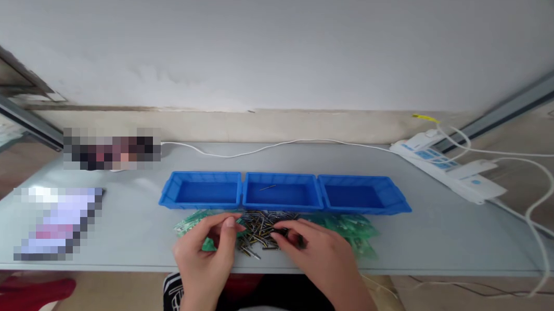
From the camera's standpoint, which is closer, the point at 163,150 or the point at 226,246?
the point at 226,246

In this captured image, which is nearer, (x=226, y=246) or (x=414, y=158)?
(x=226, y=246)

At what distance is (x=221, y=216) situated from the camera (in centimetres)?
19.6

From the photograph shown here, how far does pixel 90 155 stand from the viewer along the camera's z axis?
29.5 cm

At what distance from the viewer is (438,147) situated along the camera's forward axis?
580 millimetres

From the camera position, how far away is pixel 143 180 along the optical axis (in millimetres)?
344

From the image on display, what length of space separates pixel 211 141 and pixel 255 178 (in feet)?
0.706

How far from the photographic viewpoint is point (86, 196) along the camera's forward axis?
0.919 feet

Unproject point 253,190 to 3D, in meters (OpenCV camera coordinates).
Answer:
(-0.054, 0.103, 0.352)

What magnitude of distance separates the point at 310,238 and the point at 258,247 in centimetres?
10.7

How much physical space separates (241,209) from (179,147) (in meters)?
0.269

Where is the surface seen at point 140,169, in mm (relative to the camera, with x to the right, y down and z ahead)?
(-334, 43, 347)

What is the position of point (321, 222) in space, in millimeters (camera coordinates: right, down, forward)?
(81, 164, 302)

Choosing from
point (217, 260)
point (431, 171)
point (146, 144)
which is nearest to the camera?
point (217, 260)

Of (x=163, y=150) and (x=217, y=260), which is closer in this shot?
(x=217, y=260)

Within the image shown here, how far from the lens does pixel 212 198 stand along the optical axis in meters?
0.337

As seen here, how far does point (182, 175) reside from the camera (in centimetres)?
31.8

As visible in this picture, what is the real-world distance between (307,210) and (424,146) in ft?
1.292

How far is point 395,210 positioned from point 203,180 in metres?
0.388

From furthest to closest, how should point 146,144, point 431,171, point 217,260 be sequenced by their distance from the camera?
point 431,171
point 146,144
point 217,260

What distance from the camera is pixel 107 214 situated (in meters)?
0.305

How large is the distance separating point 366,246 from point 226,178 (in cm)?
30.2

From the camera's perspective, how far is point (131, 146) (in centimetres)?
34.4
